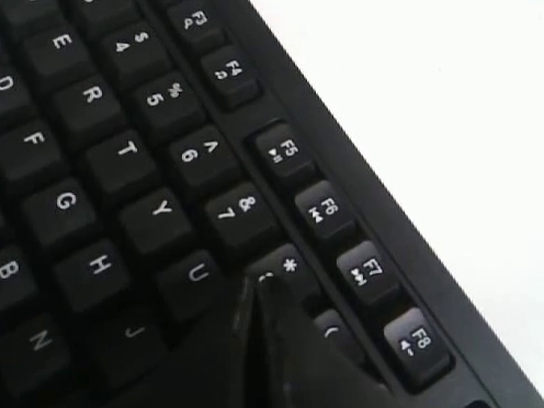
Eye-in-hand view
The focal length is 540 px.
Is the pointing axis of your fingers within 5 centimetres of the keyboard at 63,115? Yes or no?
No

Along the tool's pointing axis, how far past the tip is the keyboard at 63,115?
3.9 centimetres

